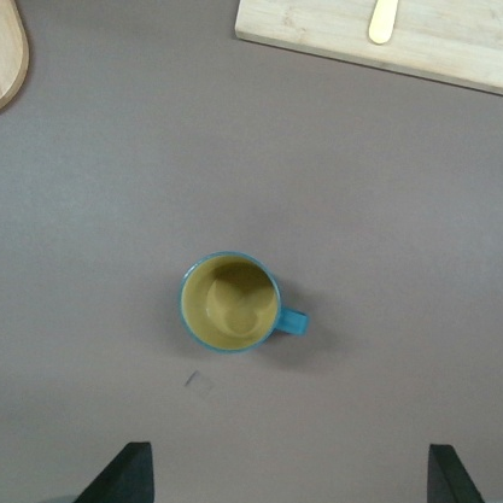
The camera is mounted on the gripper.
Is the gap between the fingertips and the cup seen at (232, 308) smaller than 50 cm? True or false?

True

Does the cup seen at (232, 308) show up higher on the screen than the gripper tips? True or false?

True

